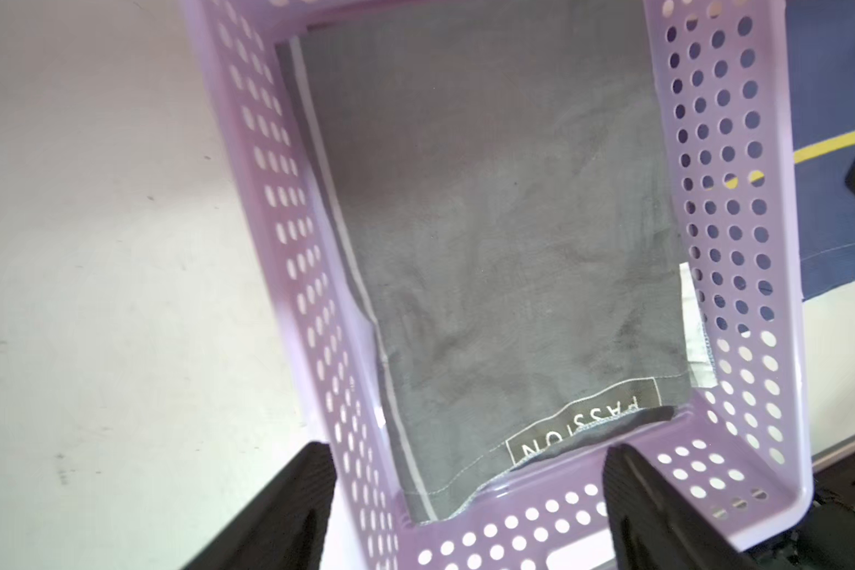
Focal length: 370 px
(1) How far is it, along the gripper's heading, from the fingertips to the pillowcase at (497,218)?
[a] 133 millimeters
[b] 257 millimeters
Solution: a
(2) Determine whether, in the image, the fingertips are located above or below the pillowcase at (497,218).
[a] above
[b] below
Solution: b
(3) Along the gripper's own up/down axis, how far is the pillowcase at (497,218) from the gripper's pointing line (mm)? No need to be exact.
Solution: Up 12 millimeters.
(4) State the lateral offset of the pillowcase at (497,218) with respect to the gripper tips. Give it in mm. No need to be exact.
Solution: Right 18 millimeters.
